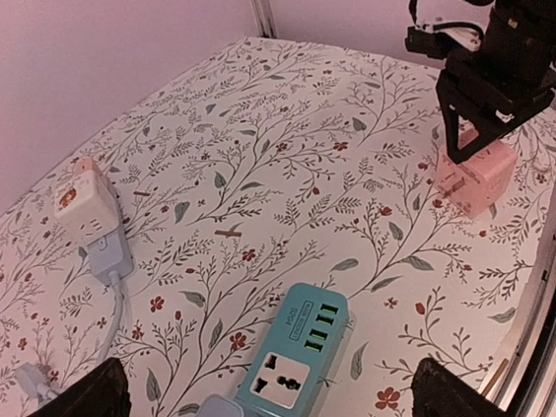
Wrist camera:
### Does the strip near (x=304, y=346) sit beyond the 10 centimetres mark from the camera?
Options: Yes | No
Yes

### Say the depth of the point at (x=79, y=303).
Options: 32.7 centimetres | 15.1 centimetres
32.7 centimetres

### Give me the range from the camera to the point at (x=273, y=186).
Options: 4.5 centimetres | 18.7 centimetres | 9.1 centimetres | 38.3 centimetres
38.3 centimetres

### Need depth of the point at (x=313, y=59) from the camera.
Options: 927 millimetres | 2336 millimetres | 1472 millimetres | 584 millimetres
584 millimetres

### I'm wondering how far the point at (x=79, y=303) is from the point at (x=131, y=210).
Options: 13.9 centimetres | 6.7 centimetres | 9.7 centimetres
13.9 centimetres

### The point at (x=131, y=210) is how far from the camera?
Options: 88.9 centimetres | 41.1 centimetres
41.1 centimetres

